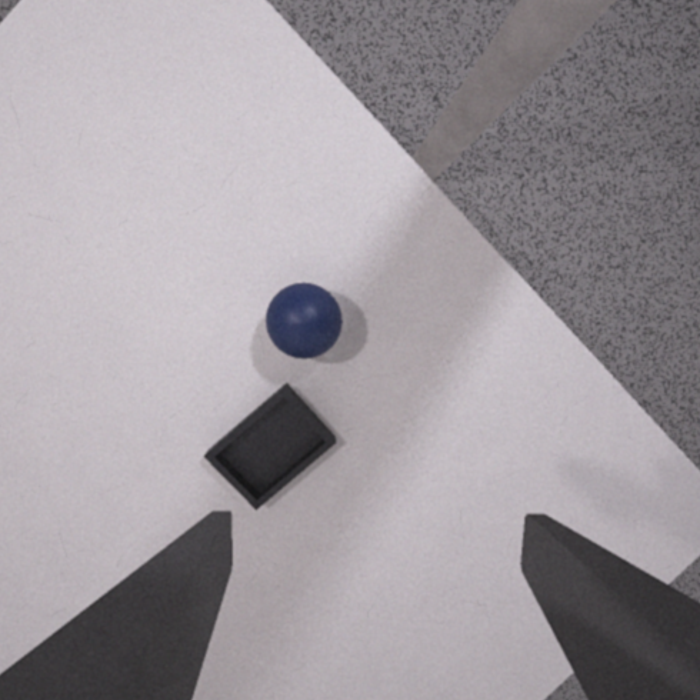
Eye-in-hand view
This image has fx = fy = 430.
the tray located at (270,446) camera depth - 16.6 inches.
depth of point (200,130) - 15.0 inches.
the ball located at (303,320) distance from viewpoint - 13.5 inches.
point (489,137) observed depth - 48.4 inches.
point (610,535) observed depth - 18.2 inches.
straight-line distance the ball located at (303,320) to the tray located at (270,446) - 5.8 inches.
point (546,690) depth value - 19.1 inches.
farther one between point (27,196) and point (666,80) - Point (666,80).
